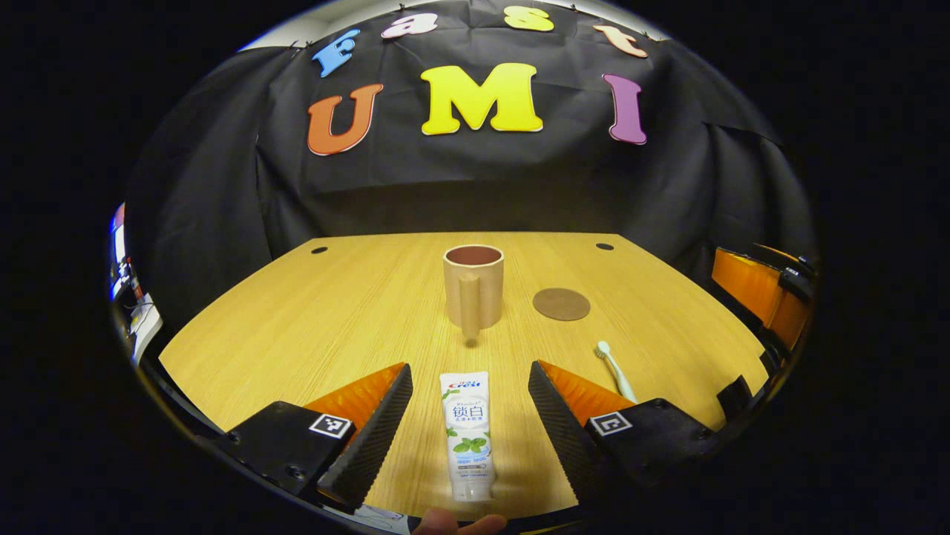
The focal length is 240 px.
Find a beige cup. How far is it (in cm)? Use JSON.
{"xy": [463, 279], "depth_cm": 23.8}
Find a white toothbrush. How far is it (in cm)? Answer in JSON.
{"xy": [602, 350], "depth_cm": 23.1}
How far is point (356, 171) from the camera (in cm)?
59.7
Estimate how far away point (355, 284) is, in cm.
39.8
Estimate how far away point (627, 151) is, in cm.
53.6
